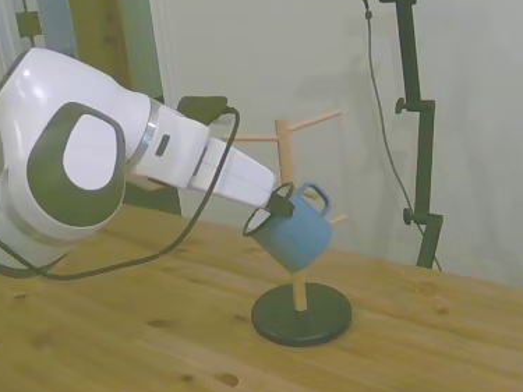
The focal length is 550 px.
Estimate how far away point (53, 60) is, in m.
0.49
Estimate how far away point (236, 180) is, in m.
0.50
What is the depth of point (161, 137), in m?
0.51
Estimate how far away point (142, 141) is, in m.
0.51
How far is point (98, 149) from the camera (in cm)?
44.9
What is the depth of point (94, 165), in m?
0.44
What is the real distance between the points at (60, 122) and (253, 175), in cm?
17.8
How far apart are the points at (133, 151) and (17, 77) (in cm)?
12.4
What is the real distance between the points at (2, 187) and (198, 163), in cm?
17.0
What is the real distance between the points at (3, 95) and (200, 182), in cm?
18.6
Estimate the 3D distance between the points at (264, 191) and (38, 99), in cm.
21.8
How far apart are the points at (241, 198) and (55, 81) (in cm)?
19.6
